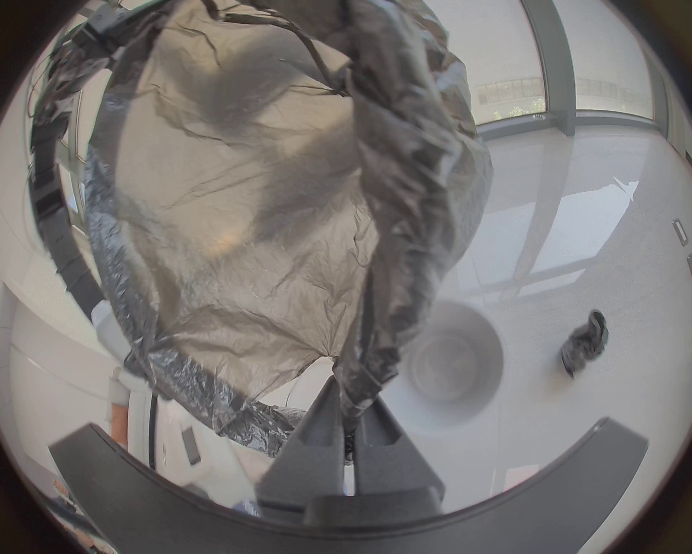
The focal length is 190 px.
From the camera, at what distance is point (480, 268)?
1.578 feet

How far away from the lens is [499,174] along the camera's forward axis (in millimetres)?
556

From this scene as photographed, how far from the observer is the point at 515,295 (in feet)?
1.288

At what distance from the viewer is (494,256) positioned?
46.8 centimetres

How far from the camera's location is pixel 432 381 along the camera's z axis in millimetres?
416

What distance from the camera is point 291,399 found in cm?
61.9

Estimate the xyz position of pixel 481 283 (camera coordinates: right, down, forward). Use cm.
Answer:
(38.8, 1.7, 46.3)

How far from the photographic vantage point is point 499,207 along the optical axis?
51.3 cm

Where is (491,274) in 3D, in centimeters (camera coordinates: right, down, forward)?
(42.1, -0.8, 45.3)

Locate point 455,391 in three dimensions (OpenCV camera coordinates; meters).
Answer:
(0.267, 0.276, 0.370)

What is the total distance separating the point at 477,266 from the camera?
488 mm

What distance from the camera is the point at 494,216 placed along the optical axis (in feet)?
1.684
